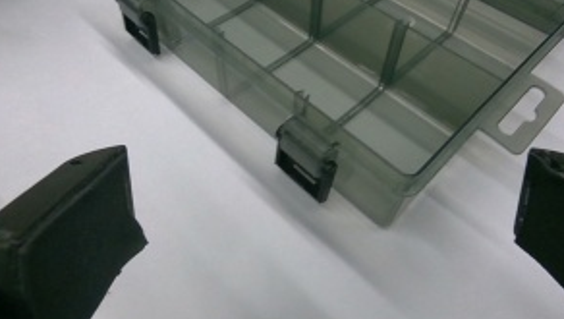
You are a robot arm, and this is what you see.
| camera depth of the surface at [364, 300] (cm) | 15.2 |
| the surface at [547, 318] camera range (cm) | 15.0 |
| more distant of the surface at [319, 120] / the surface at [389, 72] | surface at [389, 72] |
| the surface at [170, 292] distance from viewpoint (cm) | 15.3 |
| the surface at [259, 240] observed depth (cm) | 16.4 |
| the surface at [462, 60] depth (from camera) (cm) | 16.6 |
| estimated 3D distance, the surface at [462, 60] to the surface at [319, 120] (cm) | 6.7 |
